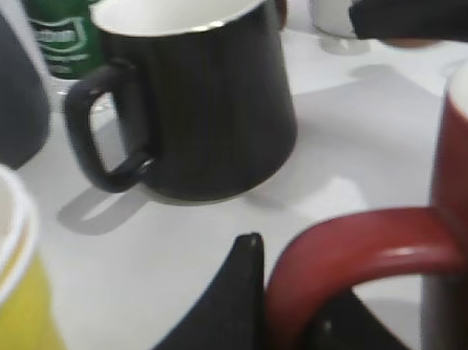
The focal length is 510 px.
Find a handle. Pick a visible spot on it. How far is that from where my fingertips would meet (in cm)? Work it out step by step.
Where the fingertips would meet: pixel (274, 270), depth ≈ 12.0 cm
Handle: pixel (344, 252), depth ≈ 7.8 cm
Forward = object depth − fingertip depth = 7.8 − 12.0 = -4.2 cm
Right of the fingertips ≈ 1.0 cm
Down from the fingertips ≈ -1.4 cm
Straight-line distance = √(forward² + right² + down²) = √((-4.2)² + 1.0² + (-1.4)²) = 4.5 cm
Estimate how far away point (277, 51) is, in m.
0.238
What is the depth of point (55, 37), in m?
0.288
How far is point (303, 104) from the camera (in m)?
0.300
